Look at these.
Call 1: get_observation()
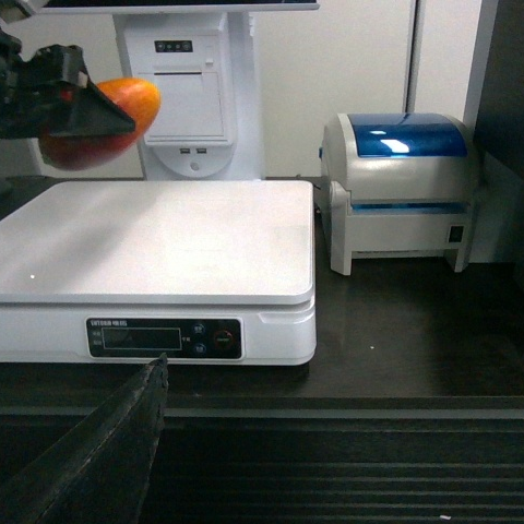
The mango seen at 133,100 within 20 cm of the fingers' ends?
No
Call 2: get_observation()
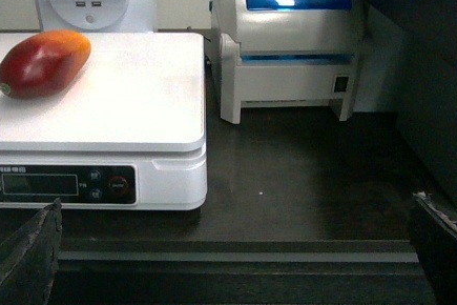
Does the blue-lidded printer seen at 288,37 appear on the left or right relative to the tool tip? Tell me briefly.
I'm going with right.
